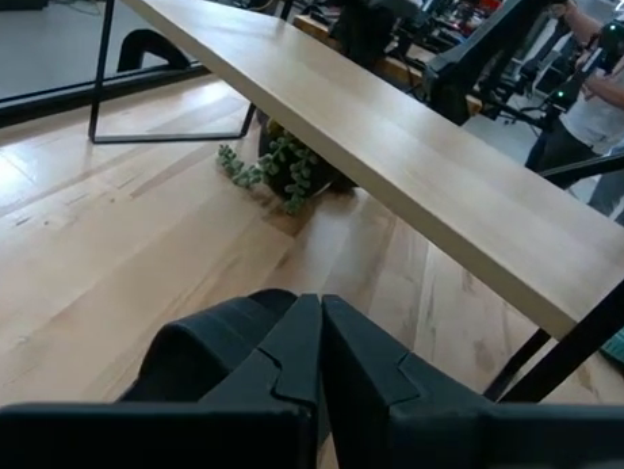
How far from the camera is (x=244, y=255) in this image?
371mm

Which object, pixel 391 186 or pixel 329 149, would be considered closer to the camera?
pixel 391 186

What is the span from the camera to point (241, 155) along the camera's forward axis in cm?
52.0

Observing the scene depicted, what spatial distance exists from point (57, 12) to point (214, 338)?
154.42 inches

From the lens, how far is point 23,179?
33.4cm

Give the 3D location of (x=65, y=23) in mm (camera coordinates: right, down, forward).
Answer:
(-1790, -1530, 3084)

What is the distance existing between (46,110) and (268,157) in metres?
0.22

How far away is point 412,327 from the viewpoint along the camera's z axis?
15.13 inches

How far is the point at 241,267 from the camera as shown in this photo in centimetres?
35.7

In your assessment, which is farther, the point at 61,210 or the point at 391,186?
the point at 61,210

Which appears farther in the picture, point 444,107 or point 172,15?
point 444,107

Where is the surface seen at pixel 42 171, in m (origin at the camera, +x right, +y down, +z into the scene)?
(-0.224, -0.052, 0.350)

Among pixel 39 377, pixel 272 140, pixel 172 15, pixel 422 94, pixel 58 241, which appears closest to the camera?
pixel 39 377

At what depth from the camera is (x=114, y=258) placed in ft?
1.01

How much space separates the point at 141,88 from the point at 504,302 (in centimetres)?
50.7

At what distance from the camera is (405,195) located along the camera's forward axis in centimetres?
22.6

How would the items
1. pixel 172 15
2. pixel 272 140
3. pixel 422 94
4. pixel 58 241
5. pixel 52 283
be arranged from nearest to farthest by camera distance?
pixel 52 283 → pixel 58 241 → pixel 172 15 → pixel 272 140 → pixel 422 94

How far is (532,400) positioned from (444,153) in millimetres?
175

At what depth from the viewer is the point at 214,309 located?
0.23 metres

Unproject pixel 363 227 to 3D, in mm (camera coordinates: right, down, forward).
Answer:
(57, -8, 496)

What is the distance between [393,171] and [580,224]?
140 mm

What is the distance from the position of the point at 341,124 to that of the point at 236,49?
0.398 feet

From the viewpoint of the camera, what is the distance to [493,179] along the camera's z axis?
0.30m
